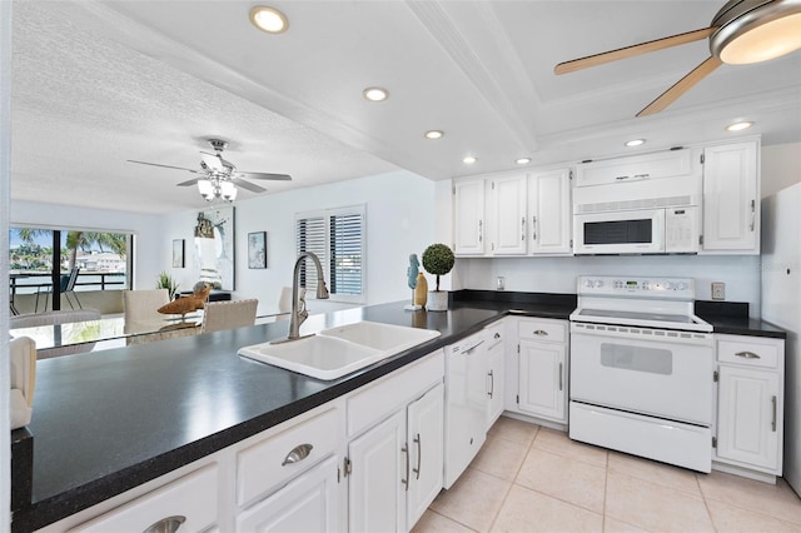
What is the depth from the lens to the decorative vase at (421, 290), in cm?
274.4
